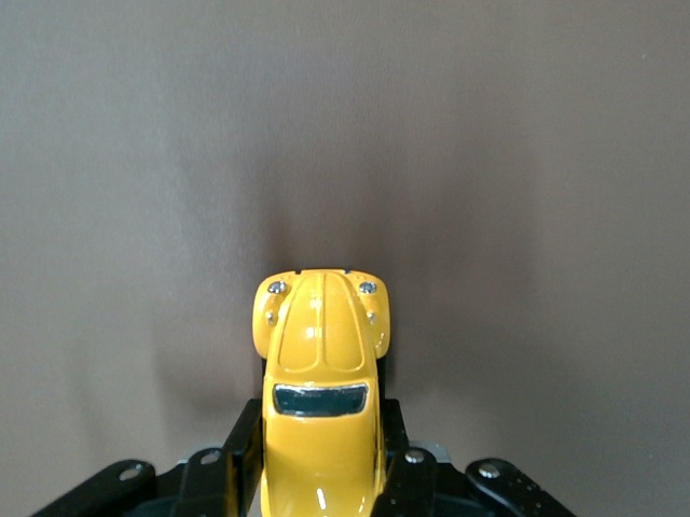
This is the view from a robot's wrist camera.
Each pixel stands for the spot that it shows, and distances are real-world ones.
Judging from the image, how far is point 315,292 from point 492,420?
=> 4in
What's the 3D distance point 431,459 to point 369,68?
=> 5in
Which has the lower depth value, point 431,459 or point 369,68?
=> Point 431,459
What is the Euclidean distance between point 482,433 and point 601,219?
=> 4in
Okay, how far behind point 315,292 does point 589,437 sit?
=> 2in
From where this photo was taken, how far away is point 601,219?
=> 7in
